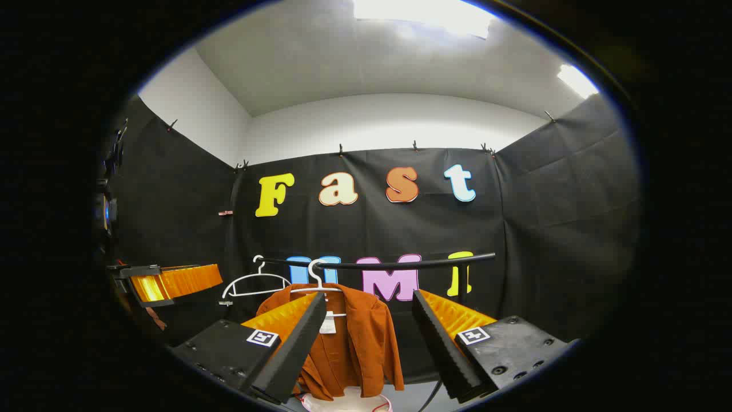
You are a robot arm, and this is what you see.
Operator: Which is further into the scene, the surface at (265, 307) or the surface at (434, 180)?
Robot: surface at (434, 180)
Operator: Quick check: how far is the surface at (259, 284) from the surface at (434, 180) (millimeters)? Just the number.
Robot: 1301
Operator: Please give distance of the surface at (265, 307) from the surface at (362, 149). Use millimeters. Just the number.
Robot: 1125
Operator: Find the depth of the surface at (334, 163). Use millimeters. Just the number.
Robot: 1108
